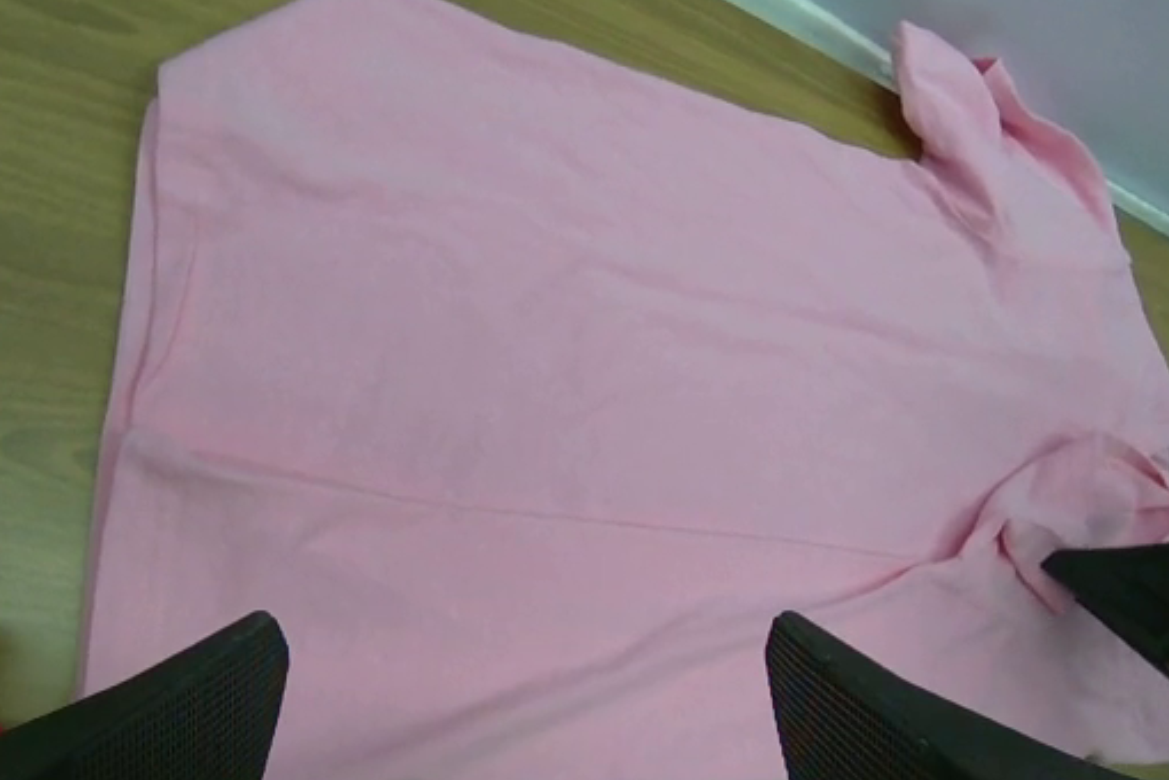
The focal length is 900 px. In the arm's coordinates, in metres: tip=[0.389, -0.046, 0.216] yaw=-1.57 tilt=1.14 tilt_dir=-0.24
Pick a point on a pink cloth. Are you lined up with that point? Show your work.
Pink cloth: at (544, 368)
Going straight down, the gripper lands at: (293, 674)
Error right in the picture ≈ 0.098 m
Error up in the picture ≈ 0.131 m
Picture right, in the arm's axes = (cos(yaw), sin(yaw)) = (cos(-1.57), sin(-1.57)) = (0.001, -1.000)
Picture up, in the arm's axes = (-sin(yaw), cos(yaw)) = (1.000, 0.001)
Move = error right × picture right + error up × picture up = 0.098 × (0.001, -1.000) + 0.131 × (1.000, 0.001) = (0.131, -0.098) m
New position = tip + move = (0.389, -0.046) + (0.131, -0.098) = (0.520, -0.144) m
Length of the move = √(0.131² + (-0.098)²) = 0.164 m
Lined up (within 0.02 m)? 0.164 ≥ 0.02, so no
